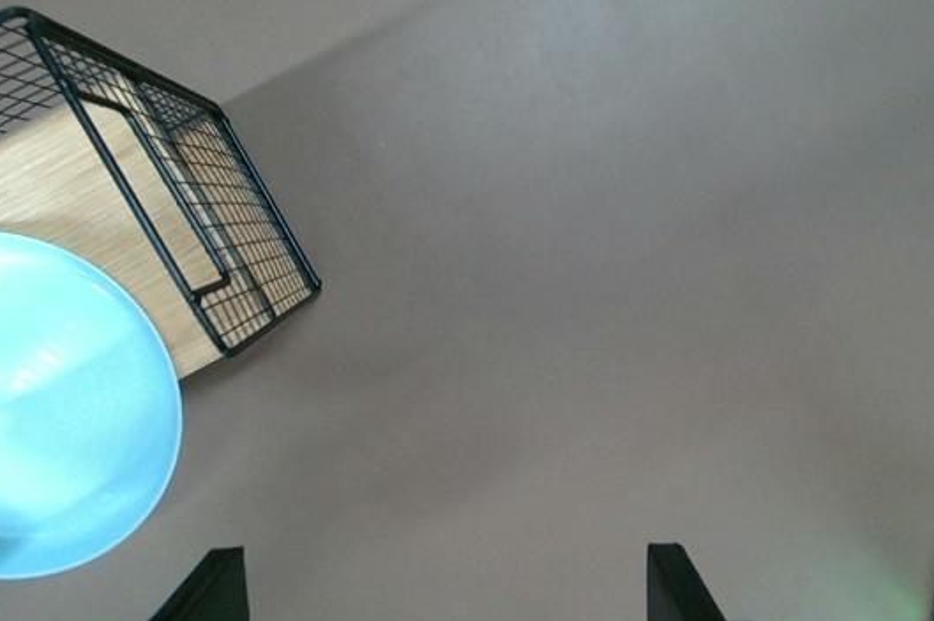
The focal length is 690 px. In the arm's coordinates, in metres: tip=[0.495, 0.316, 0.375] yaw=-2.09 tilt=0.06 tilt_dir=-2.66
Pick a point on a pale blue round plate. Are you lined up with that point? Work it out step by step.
Pale blue round plate: pixel (50, 380)
Where the gripper would land: (448, 313)
Error right in the picture: about -0.213 m
Error up in the picture: about -0.006 m
Picture right, in the arm's axes = (cos(yaw), sin(yaw)) = (cos(-2.09), sin(-2.09)) = (-0.496, -0.868)
Picture up, in the arm's axes = (-sin(yaw), cos(yaw)) = (0.868, -0.496)
Move = error right * picture right + error up * picture up = -0.213 * (-0.496, -0.868) + (-0.006) * (0.868, -0.496) = (0.100, 0.188) m
Target = tip + move = (0.495, 0.316) + (0.100, 0.188) = (0.595, 0.504) m
Distance to move = sqrt(0.100^2 + 0.188^2) = 0.213 m
Lined up (within 0.02 m)? 0.213 >= 0.02, so no
